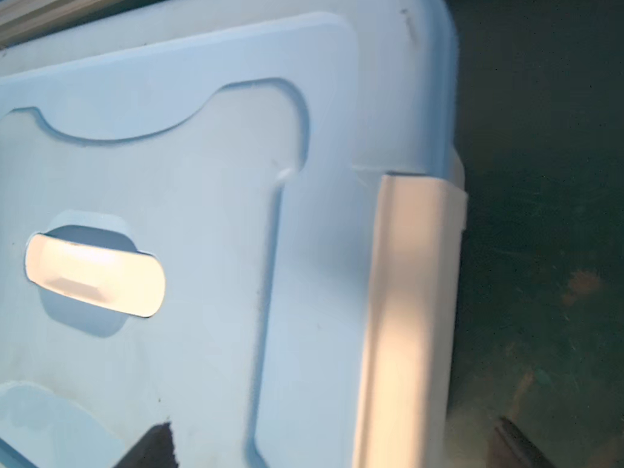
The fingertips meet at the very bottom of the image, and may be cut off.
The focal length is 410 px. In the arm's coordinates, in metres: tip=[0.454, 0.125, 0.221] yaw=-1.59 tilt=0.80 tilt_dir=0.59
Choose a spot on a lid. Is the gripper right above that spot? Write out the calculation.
Lid: at (187, 140)
Going straight down, the gripper lands at: (362, 411)
Offset right in the image ≈ -0.077 m
Offset up in the image ≈ 0.089 m
Image right, in the arm's axes = (cos(yaw), sin(yaw)) = (cos(-1.59), sin(-1.59)) = (-0.019, -1.000)
Image up, in the arm's axes = (-sin(yaw), cos(yaw)) = (1.000, -0.019)
Move = offset right · image right + offset up · image up = -0.077 · (-0.019, -1.000) + 0.089 · (1.000, -0.019) = (0.090, 0.075) m
New position = tip + move = (0.454, 0.125) + (0.090, 0.075) = (0.544, 0.200) m
Length of the move = √(0.090² + 0.075²) = 0.117 m
Lined up (within 0.02 m)? 0.117 ≥ 0.02, so no
